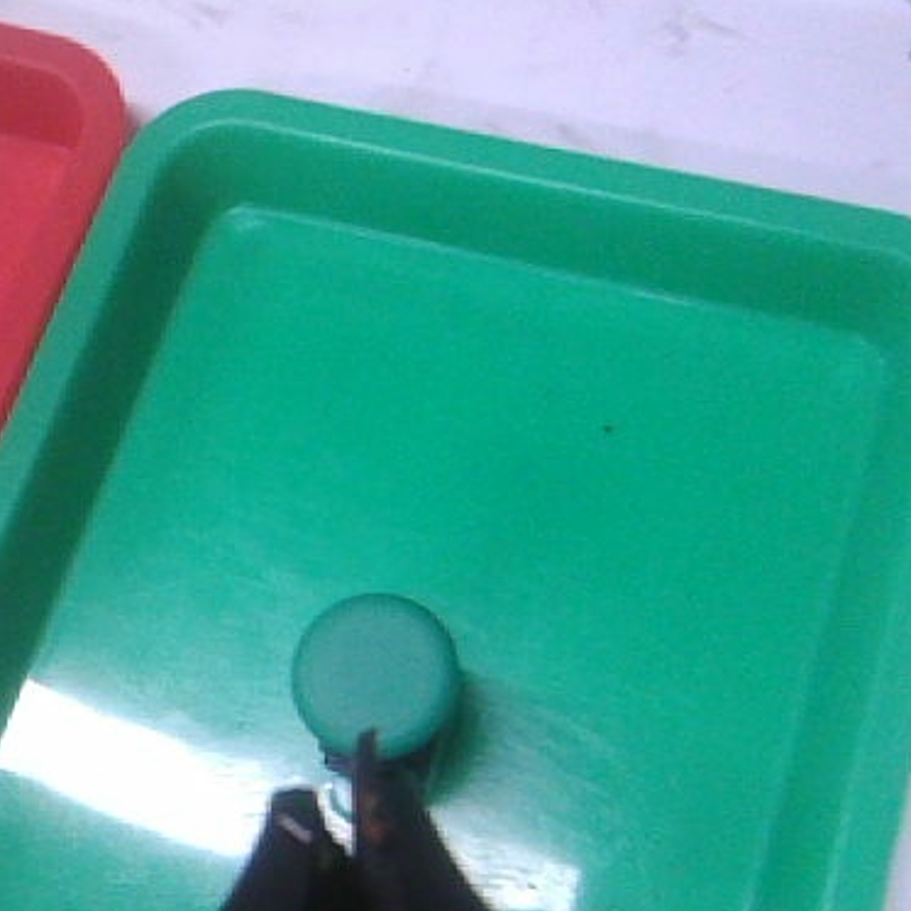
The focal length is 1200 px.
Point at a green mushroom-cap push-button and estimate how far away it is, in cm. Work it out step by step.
Pixel: (377, 672)
Opposite edges: (294, 676), (460, 676)
Size in pixels = 460 - 294 = 166 px
Real size: about 3.7 cm
Distance = focal length * real size / size in pixels = 1200 * 3.7 / 166 = 26.7 cm
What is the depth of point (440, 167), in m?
0.357
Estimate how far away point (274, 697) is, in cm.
34.4
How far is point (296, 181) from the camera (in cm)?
38.2
